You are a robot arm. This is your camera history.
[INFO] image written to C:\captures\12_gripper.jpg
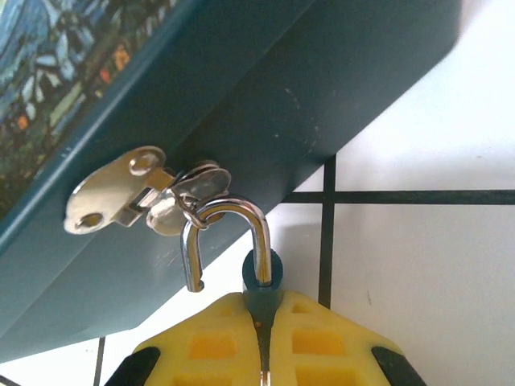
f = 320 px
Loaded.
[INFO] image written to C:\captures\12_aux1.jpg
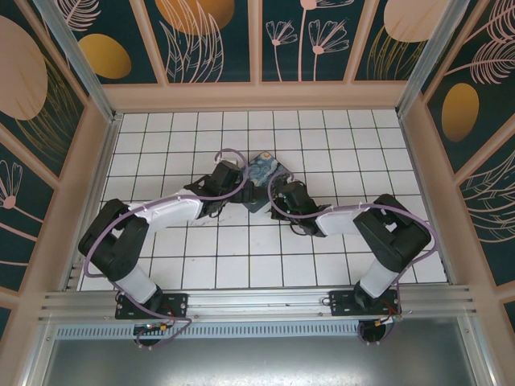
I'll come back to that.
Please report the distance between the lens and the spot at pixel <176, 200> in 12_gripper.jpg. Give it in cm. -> 6.7
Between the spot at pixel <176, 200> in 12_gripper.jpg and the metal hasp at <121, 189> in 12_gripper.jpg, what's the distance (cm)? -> 1.4
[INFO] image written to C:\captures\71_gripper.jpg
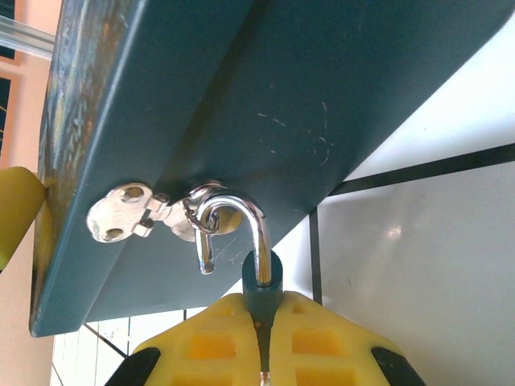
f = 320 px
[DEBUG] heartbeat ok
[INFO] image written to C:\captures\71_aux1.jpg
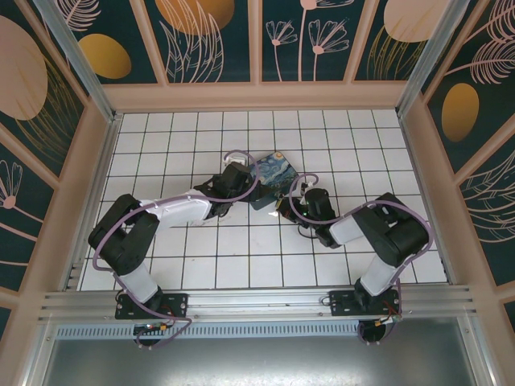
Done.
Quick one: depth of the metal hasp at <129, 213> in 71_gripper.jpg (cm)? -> 7.2
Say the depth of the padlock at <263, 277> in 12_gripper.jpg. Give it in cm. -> 7.7
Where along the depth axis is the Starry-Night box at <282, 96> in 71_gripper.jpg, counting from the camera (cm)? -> 6.5
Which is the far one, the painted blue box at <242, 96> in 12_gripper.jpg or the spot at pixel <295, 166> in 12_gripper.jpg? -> spot at pixel <295, 166> in 12_gripper.jpg
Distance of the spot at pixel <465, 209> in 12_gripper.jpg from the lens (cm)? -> 8.5
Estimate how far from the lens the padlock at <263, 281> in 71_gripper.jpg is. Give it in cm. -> 7.7
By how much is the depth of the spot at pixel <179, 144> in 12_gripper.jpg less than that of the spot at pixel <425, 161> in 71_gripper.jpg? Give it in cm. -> 2.8
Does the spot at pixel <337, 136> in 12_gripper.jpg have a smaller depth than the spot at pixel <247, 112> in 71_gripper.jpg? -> No.
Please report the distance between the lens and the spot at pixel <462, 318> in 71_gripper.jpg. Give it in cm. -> 7.3
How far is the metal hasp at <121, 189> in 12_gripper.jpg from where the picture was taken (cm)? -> 5.5
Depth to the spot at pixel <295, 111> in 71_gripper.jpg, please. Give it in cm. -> 7.0
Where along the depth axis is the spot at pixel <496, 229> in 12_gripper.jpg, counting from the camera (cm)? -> 8.1
